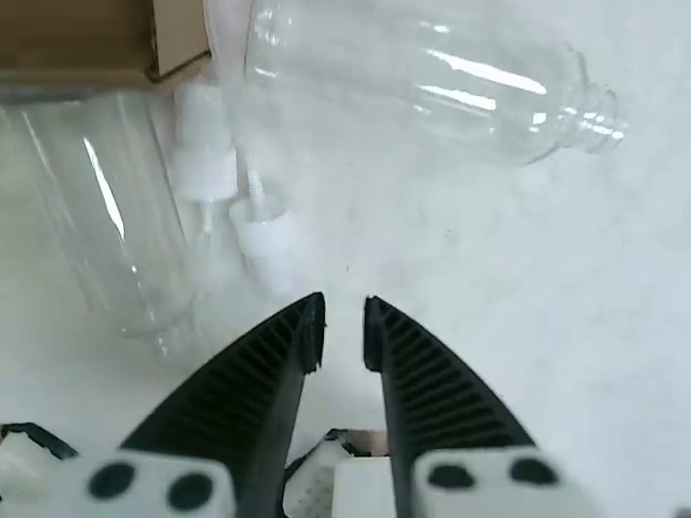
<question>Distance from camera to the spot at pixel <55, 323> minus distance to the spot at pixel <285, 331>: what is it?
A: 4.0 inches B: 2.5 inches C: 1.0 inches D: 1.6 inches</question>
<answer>A</answer>
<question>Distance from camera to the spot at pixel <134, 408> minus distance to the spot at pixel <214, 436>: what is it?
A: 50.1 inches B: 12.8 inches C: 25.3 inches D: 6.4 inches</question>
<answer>D</answer>
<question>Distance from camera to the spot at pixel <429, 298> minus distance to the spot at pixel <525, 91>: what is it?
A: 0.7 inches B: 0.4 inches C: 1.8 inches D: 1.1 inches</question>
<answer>C</answer>
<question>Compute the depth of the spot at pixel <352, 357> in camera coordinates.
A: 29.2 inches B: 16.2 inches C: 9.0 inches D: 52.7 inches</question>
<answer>C</answer>
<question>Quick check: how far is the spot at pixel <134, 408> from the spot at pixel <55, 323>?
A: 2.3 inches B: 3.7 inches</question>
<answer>A</answer>
